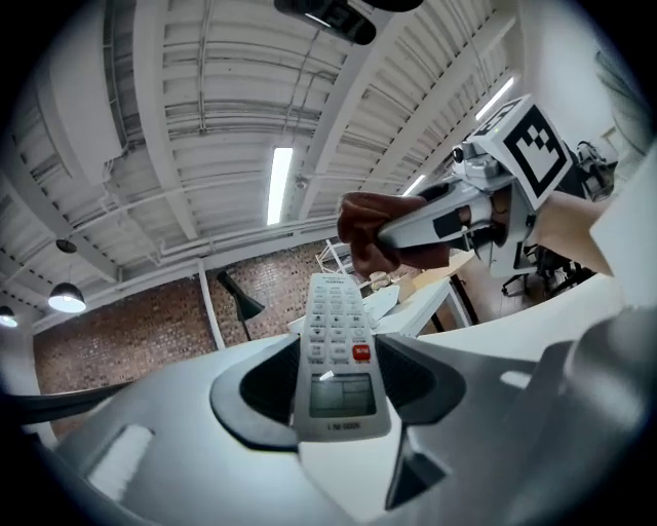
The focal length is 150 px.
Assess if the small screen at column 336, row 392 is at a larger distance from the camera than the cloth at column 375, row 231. Nope
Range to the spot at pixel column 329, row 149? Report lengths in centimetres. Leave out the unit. 176.1
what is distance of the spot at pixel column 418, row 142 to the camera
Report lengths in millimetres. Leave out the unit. 2591
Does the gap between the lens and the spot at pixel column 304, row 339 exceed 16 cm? Nope
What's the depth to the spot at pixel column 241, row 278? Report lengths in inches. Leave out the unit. 95.5
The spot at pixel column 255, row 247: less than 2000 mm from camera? Nope
